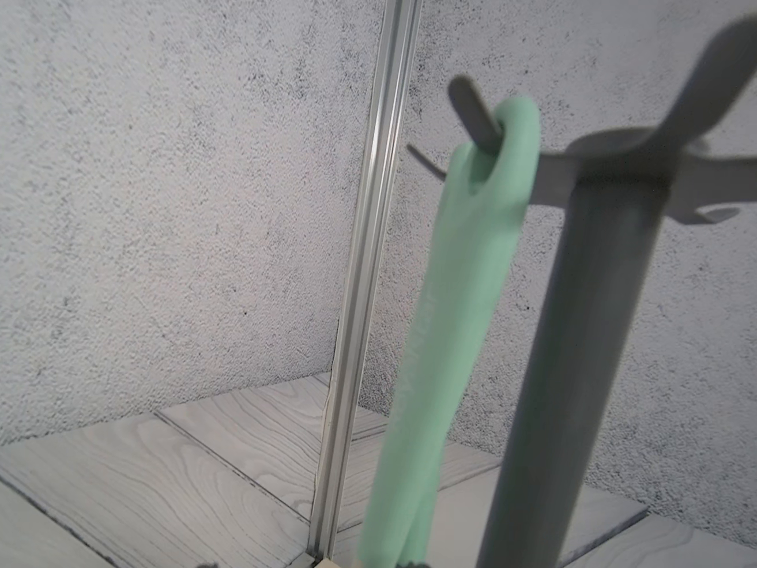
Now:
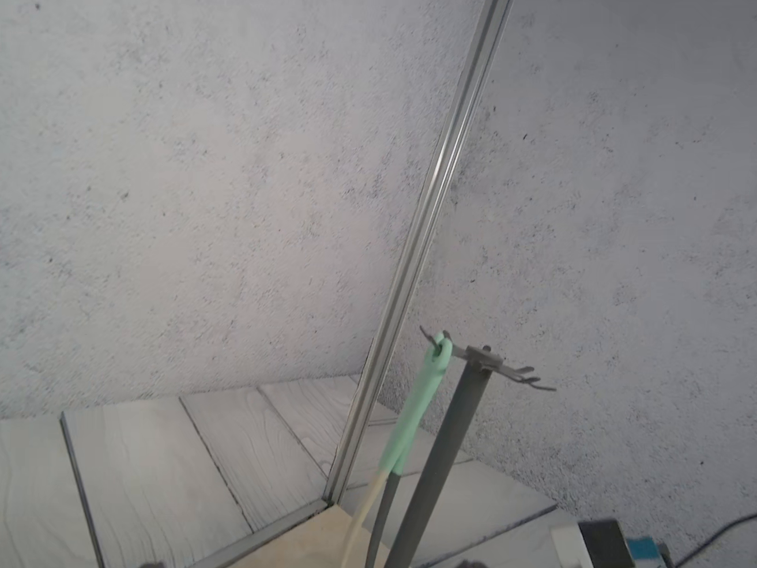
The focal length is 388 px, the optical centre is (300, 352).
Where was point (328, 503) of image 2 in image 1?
[315, 557]
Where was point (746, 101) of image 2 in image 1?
out of view
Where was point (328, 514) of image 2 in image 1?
out of view
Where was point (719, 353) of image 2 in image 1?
out of view
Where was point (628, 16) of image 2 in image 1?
out of view
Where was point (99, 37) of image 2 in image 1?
out of view
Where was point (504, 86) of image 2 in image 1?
out of view
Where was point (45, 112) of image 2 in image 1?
out of view
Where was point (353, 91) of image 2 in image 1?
out of view
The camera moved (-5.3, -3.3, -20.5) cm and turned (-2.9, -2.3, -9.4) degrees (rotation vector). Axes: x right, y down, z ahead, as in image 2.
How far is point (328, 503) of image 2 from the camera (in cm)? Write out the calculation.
Same point in image 1: (315, 557)
Lens distortion: small, but non-square pixels can throw off triangulation
Estimated depth ~ 72.2 cm
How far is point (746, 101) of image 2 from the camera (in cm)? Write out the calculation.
Same point in image 1: out of view, so can't triangulate
Estimated depth ~ 44.3 cm
